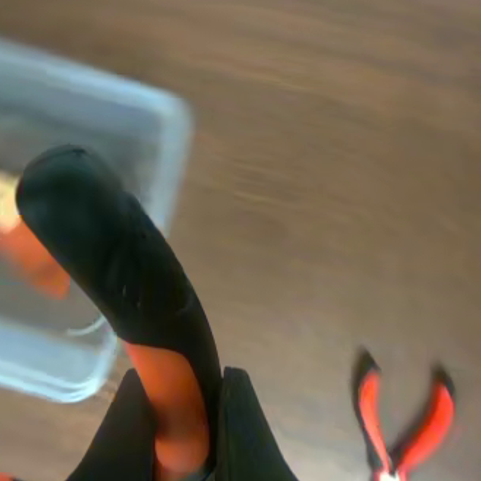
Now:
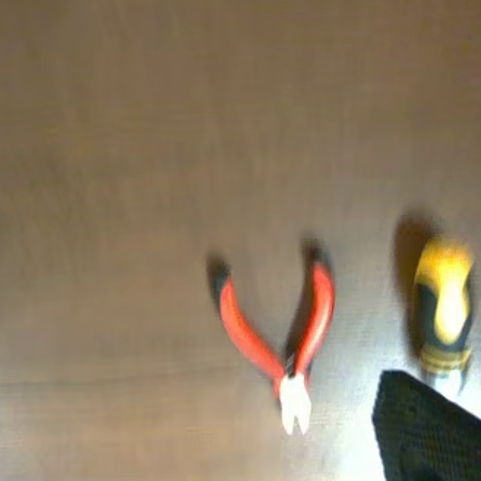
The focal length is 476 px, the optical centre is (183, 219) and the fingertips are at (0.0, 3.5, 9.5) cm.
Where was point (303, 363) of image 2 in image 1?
[406, 467]
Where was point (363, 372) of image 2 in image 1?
out of view
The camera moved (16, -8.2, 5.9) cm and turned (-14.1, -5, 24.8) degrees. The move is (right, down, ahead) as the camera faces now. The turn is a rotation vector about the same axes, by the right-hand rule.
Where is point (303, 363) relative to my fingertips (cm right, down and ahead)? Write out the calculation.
Same point in image 1: (406, 467)
Lens distortion: small
Without the rotation = (406, 467) rotated by (14.1, 5, -24.8) degrees = (500, 226)
Parallax in x = 500 - 303 = 197 px
Pixels from centre = 500 - 183 = 317 px
Depth = (focal length * move right - pixels from centre * move ahead) / parallax = (476 * 16 - 317 * 5.9) / 197 = (7616 - 1870.3) / 197 = 5745.7 / 197 = 29.2 cm
Right of the camera = (x - centre x) * depth / focal length = (303 - 183) * 29.2 / 476 = 7.4 cm
Down from the camera = (y - centre y) * depth / focal length = (363 - 219) * 29.2 / 476 = 8.8 cm
From the fingertips = (right, down, depth) - fingertips = (7.4, 8.8, 29.2) - (0.0, 3.5, 9.5) = (7.4, 5.3, 19.7) cm
Between the fingers? no
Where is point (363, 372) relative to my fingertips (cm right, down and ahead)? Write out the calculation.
Same point in image 1: out of view, so can't triangulate
Depth by eye: about 29.3 cm
Right of the camera = (x - centre x) * depth / focal length = (363 - 183) * 29.3 / 476 = 11.1 cm
Down from the camera = (y - centre y) * depth / focal length = (372 - 219) * 29.3 / 476 = 9.4 cm
From the fingertips = (right, down, depth) - fingertips = (11.1, 9.4, 29.3) - (0.0, 3.5, 9.5) = (11.1, 5.9, 19.8) cm
Between the fingers? no
